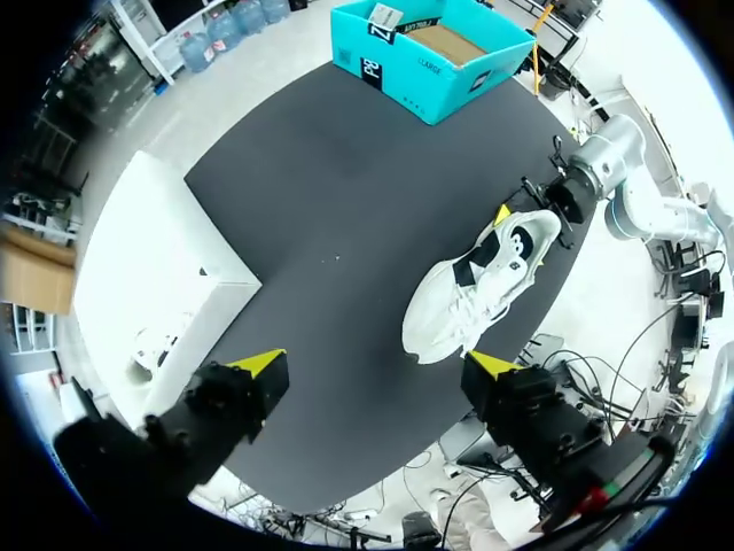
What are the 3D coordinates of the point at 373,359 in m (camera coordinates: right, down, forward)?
(0.002, 0.136, 0.353)

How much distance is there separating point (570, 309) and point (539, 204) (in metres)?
1.382

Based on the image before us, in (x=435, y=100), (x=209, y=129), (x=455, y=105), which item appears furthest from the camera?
(x=209, y=129)

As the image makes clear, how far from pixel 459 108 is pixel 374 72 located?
187mm

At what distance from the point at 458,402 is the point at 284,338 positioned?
1.017 feet

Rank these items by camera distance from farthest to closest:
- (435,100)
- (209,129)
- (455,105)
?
1. (209,129)
2. (455,105)
3. (435,100)

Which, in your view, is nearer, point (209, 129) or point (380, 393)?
point (380, 393)

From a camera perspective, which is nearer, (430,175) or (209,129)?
(430,175)

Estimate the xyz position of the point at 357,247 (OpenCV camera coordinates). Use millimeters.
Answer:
(-22, -35, 363)

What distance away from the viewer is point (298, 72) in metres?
1.208

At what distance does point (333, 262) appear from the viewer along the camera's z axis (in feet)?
1.181

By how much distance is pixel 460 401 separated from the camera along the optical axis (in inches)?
14.03

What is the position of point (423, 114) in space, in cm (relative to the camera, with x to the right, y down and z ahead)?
(9.4, -28.5, 36.8)

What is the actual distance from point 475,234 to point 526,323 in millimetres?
192

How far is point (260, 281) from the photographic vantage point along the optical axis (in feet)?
1.154

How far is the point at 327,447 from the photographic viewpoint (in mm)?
338

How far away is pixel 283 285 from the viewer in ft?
1.160

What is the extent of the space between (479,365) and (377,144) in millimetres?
390

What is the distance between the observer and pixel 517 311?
1.218 feet

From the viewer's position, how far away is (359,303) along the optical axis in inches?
14.08

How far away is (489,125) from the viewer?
1.301 ft

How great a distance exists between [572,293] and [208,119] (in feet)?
9.020

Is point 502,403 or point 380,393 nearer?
point 502,403
